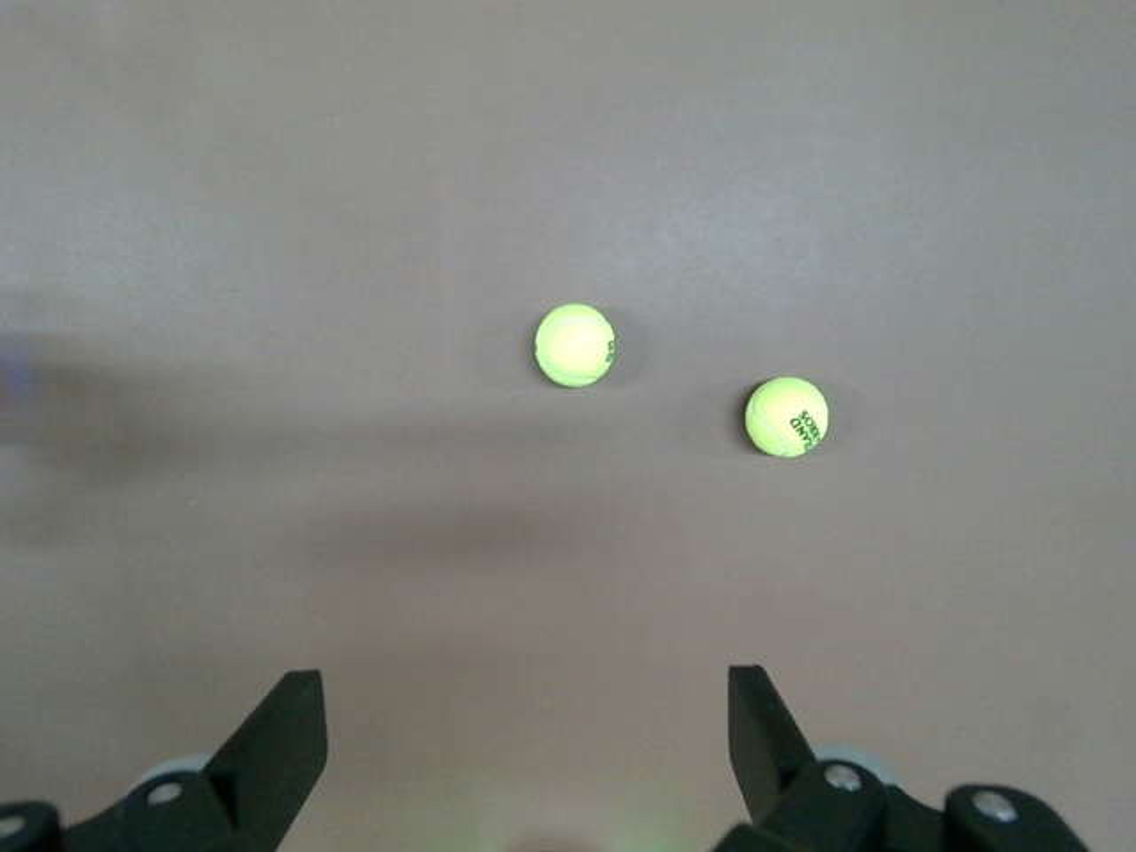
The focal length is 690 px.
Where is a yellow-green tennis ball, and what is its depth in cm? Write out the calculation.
Pixel: (574, 336)
Endpoints: (574, 304), (574, 386)
Size in pixels = 386 - 304 = 82 px
Physical size ≈ 6.7 cm
Distance from the camera = focal length × physical size / size in pixels = 690 × 6.7 / 82 = 56.4 cm
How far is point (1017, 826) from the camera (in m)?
0.091
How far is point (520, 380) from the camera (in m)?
0.621
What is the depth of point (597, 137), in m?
0.585
